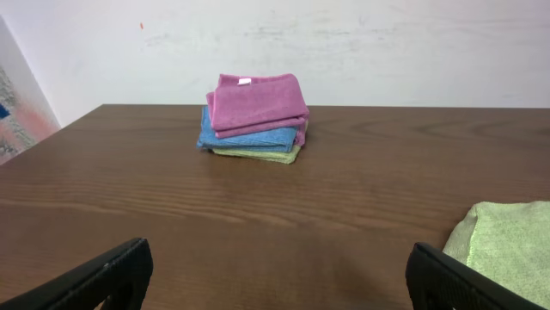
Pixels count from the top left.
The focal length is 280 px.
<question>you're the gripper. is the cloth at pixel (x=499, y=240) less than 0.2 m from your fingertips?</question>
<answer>Nope</answer>
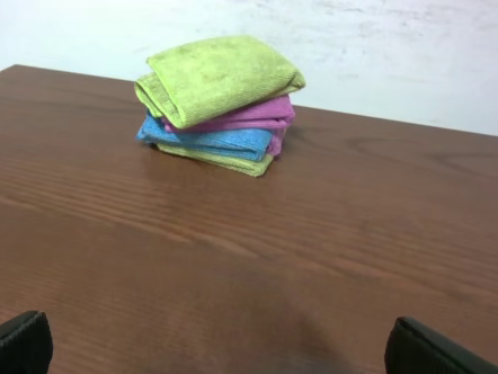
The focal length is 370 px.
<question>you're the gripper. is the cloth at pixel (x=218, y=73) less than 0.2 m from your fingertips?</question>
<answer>Nope</answer>
